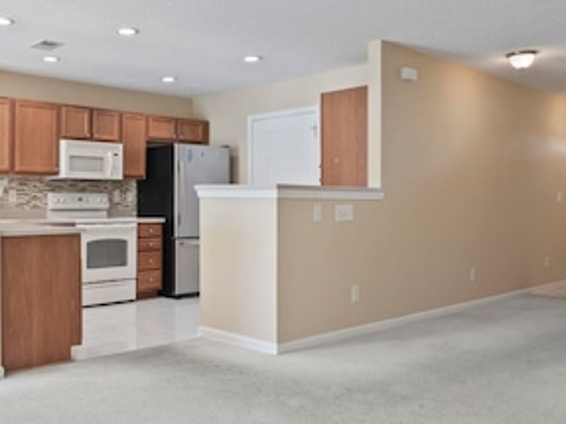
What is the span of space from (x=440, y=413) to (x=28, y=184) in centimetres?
460

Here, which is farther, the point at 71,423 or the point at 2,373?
the point at 2,373

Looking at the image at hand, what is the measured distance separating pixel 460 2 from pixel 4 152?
4111 millimetres

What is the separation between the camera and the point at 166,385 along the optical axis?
3.42 metres

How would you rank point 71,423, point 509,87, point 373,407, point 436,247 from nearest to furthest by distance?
1. point 71,423
2. point 373,407
3. point 436,247
4. point 509,87

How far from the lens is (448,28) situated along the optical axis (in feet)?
16.0

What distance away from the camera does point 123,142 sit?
661cm

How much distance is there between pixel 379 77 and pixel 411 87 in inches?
18.3

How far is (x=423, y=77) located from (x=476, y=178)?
133 centimetres

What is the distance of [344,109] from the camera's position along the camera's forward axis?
5.80 meters

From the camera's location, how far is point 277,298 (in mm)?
4308

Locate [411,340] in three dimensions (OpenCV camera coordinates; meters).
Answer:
(0.93, 0.97, 4.89)

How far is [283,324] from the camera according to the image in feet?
14.3

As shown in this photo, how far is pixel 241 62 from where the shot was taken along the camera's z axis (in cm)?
577

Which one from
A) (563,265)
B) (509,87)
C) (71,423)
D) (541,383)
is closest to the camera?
(71,423)

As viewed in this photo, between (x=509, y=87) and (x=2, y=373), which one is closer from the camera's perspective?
(x=2, y=373)

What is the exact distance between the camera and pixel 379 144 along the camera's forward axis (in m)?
5.18

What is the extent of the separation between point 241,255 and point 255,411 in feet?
5.20

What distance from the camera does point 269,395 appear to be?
337cm

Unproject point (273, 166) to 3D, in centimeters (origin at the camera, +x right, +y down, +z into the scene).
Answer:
(-15, -52, 706)

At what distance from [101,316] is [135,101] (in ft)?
9.09

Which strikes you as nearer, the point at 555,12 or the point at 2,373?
the point at 2,373

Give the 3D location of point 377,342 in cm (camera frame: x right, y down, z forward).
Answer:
(67, 98, 477)
